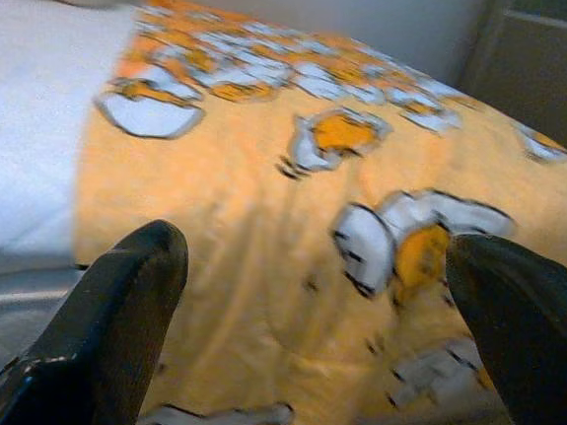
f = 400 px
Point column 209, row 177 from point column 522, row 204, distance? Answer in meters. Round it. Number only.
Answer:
0.46
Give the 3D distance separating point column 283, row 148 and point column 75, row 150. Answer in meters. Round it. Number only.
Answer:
0.26
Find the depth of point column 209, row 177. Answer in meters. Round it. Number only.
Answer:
0.46
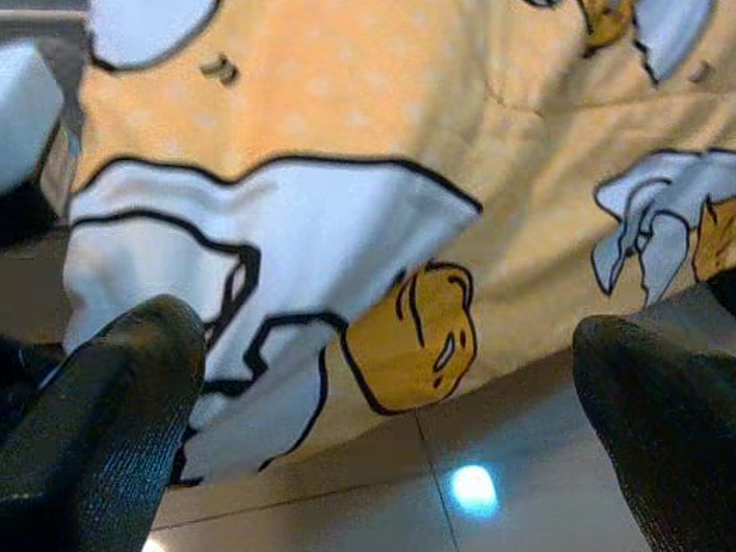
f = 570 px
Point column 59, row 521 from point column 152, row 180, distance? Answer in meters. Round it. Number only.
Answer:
0.21
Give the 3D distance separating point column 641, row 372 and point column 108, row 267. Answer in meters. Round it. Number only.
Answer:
0.21
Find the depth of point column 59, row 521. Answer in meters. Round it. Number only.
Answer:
0.06
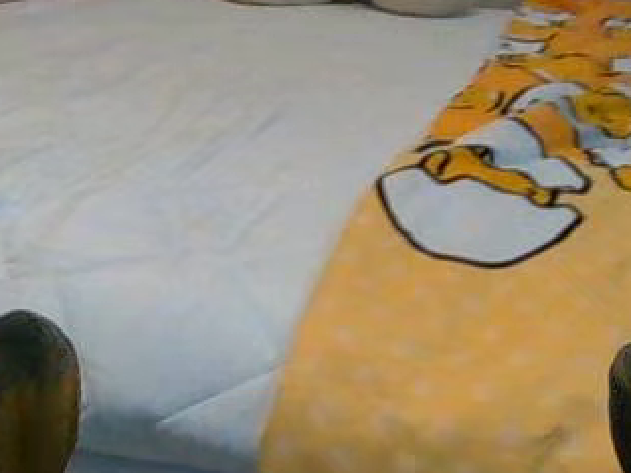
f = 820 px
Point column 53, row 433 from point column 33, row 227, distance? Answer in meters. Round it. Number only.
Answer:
0.49
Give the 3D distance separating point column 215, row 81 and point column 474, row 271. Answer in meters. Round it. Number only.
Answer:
0.51
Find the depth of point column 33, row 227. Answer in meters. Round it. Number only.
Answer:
0.56
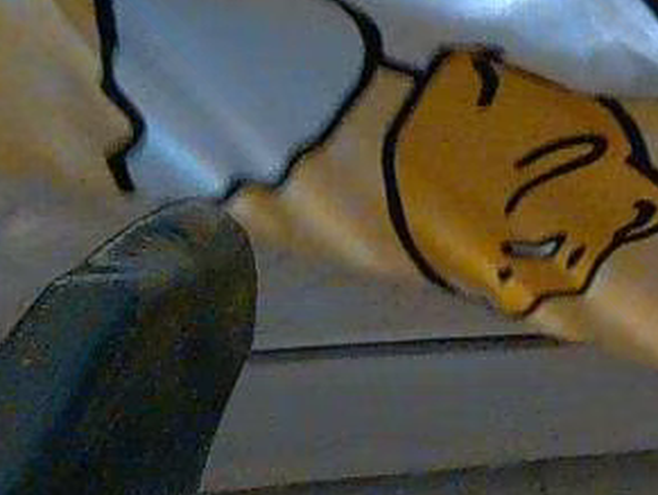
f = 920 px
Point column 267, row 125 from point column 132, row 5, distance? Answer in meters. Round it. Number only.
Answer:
0.07
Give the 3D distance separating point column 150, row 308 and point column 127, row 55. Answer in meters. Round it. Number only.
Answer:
0.27
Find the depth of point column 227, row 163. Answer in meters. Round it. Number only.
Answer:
0.37
